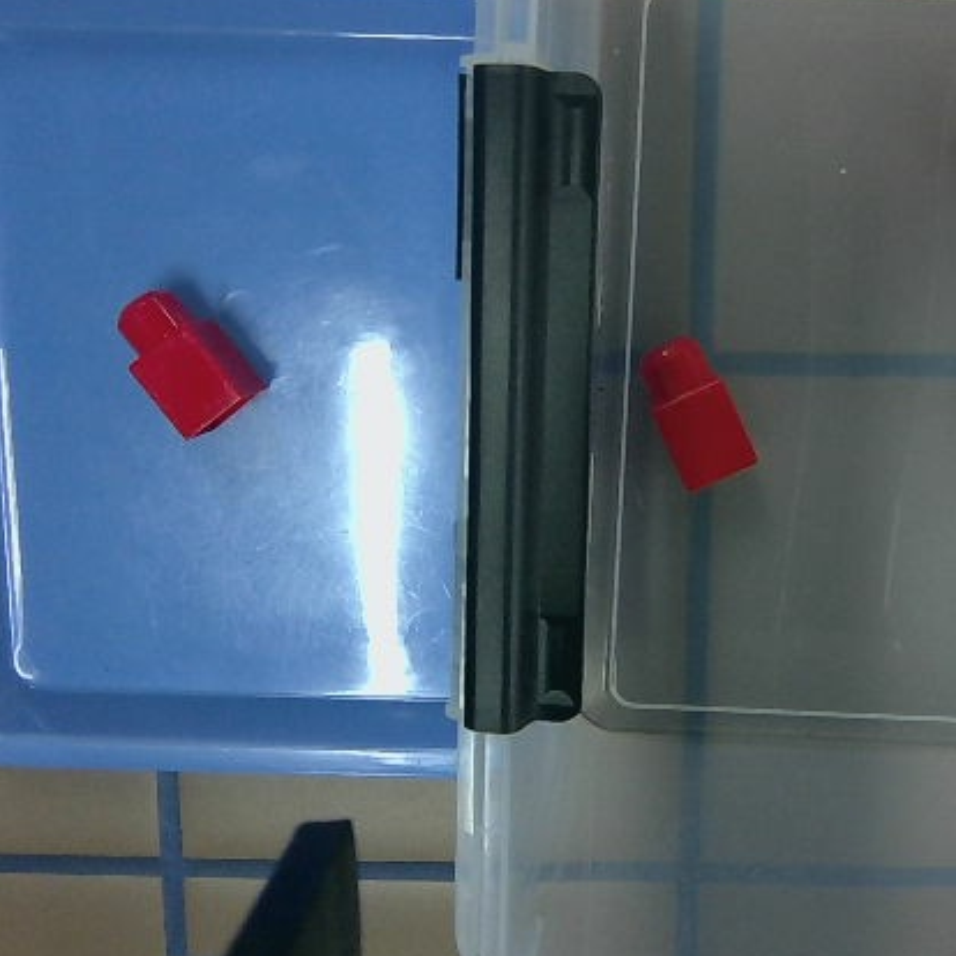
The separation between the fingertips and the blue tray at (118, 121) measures 0.40 m.
